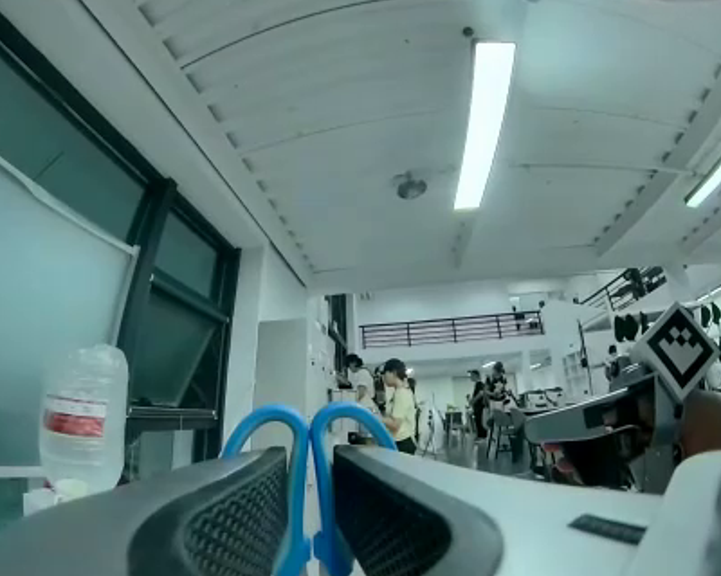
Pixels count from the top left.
Looking at point (264, 278) and point (197, 450), the camera sits closer to point (197, 450).
Looking at point (491, 121) and point (141, 427), the camera sits closer to point (141, 427).
Looking at point (428, 297) and point (269, 128), the camera sits closer to point (269, 128).
